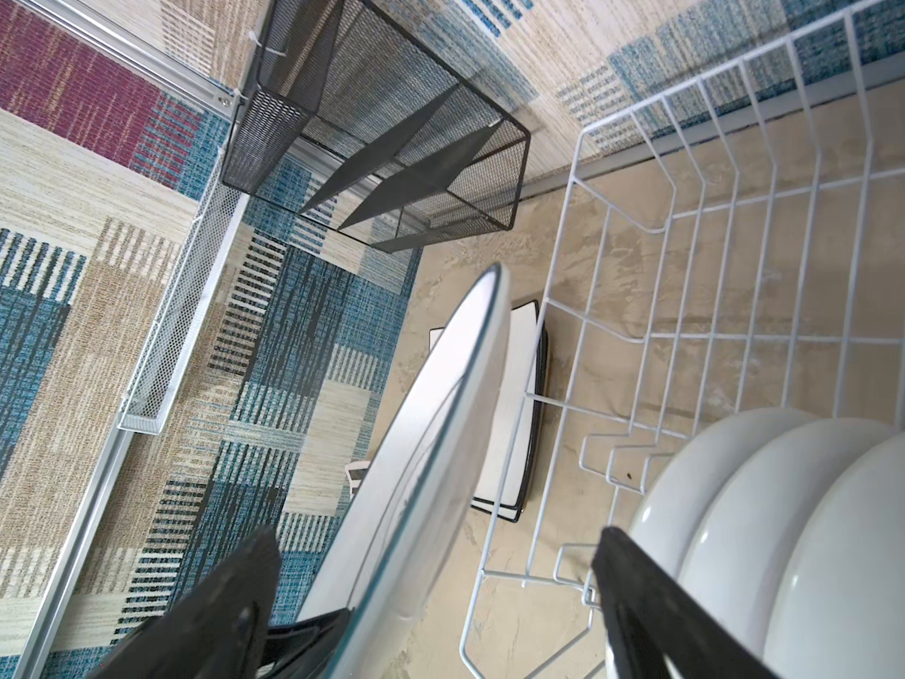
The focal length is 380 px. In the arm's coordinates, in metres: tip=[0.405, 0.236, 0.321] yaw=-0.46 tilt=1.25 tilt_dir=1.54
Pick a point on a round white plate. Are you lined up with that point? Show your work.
Round white plate: at (882, 590)
Going straight down, the gripper lands at: (786, 577)
Error right in the image ≈ 0.059 m
Error up in the image ≈ -0.007 m
Image right, in the arm's axes = (cos(yaw), sin(yaw)) = (cos(-0.46), sin(-0.46)) = (0.896, -0.444)
Image up, in the arm's axes = (-sin(yaw), cos(yaw)) = (0.444, 0.896)
Move = error right × image right + error up × image up = 0.059 × (0.896, -0.444) + (-0.007) × (0.444, 0.896) = (0.050, -0.032) m
Target = tip + move = (0.405, 0.236) + (0.050, -0.032) = (0.455, 0.204) m
Distance to move = √(0.050² + (-0.032)²) = 0.059 m
Lined up (within 0.02 m)? 0.059 ≥ 0.02, so no
